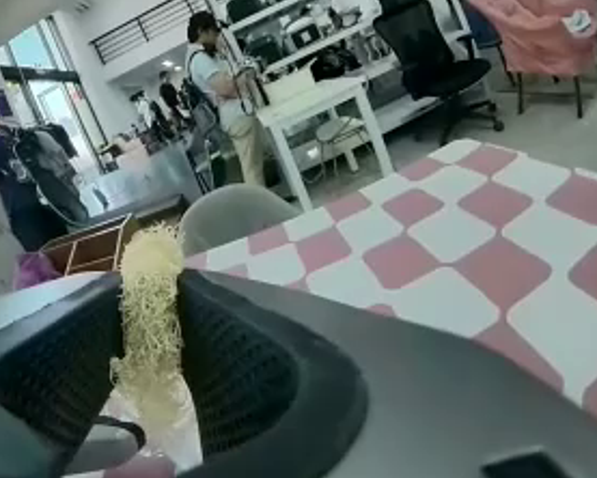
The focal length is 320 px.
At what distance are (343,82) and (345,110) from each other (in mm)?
867

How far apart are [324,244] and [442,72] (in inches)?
97.29

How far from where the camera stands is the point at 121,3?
3452mm

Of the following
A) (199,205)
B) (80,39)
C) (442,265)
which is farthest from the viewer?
(80,39)

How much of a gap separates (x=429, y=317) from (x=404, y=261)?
8.8 centimetres

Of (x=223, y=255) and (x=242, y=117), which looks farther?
(x=242, y=117)

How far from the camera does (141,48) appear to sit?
3846 mm

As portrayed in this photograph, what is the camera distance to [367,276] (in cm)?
40.3

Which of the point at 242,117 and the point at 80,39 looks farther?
the point at 80,39

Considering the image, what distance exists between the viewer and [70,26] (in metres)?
3.392

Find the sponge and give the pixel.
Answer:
(149, 321)

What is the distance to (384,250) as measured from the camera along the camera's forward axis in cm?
43.0

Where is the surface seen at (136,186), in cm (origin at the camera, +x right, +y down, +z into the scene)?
(-211.4, -61.5, 402.4)

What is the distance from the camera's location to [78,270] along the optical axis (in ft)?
1.456

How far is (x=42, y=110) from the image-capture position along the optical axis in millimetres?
3359

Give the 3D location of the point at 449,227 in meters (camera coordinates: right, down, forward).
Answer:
(0.178, -0.006, 0.418)

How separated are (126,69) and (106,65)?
39.5 cm

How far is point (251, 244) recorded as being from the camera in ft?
1.808
